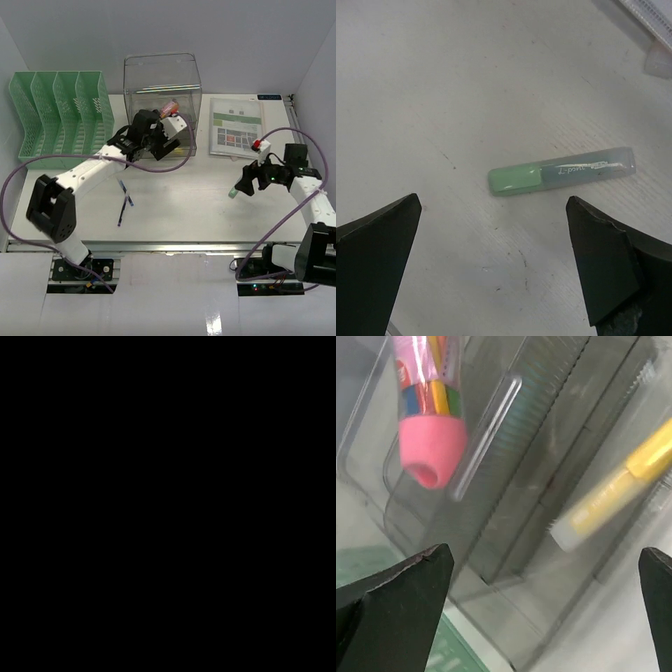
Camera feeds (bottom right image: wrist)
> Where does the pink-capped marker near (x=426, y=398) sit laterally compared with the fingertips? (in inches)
Left 2.8 inches.
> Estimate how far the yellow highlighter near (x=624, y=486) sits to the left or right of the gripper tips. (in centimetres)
Right 5.0 centimetres.
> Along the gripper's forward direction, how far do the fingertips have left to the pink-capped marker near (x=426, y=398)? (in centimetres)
Approximately 10.0 centimetres.
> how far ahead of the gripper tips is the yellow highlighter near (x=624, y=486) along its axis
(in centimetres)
Approximately 7.9 centimetres.
